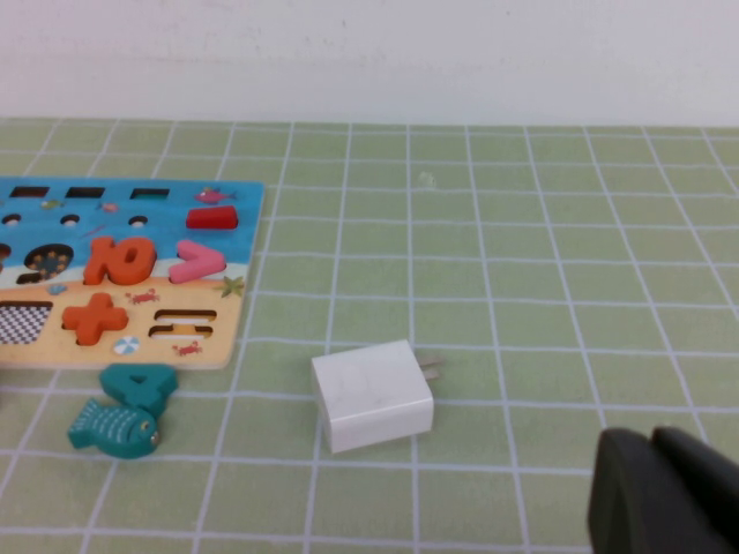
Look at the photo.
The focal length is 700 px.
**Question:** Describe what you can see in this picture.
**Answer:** A colourful beach-themed puzzle board with some pieces in it lies at the left of a greenish surface marked with a pale grid. Two teal pieces sit just below the board, and a white plug-like block lies near the middle. A dark gripper part shows in the lower right corner, and a plain pale area runs along the top.

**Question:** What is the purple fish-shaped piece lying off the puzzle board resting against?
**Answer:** That fish is teal, not purple; it's against a teal number 4.

**Question:** Find the distance between the surface at column 475, row 506 and the camera.
**Answer:** approx. 33.3 centimetres

**Question:** What is the depth value of the white charger plug near column 373, row 396?
**Answer:** approx. 34.1 centimetres

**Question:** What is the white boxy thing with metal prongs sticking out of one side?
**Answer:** A plug or charger adapter.

